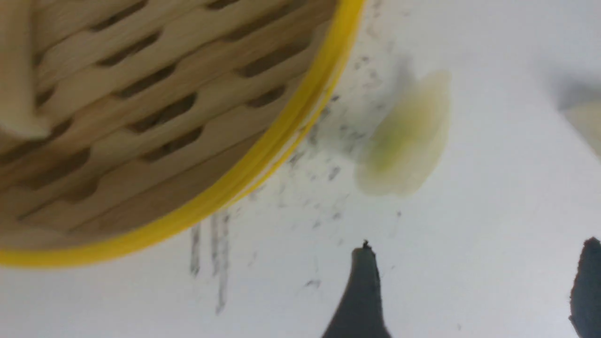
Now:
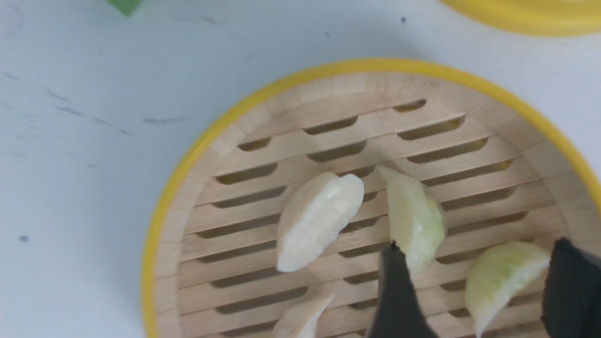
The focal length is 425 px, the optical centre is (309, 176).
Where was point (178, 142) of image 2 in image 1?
out of view
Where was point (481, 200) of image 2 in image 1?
out of view
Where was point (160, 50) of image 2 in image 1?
out of view
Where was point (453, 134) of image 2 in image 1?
out of view
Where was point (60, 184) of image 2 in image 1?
out of view
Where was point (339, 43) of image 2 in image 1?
out of view
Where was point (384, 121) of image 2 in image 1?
out of view
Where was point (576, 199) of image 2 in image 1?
out of view
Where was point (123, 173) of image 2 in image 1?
out of view
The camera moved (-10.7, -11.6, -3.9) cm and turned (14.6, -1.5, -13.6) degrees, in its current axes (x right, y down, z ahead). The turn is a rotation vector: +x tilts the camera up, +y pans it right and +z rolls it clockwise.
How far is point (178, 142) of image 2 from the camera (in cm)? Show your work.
Match in image 1: out of view, so can't triangulate
Depth ≈ 29.6 cm
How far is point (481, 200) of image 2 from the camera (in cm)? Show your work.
Match in image 1: out of view, so can't triangulate
Depth ≈ 24.0 cm
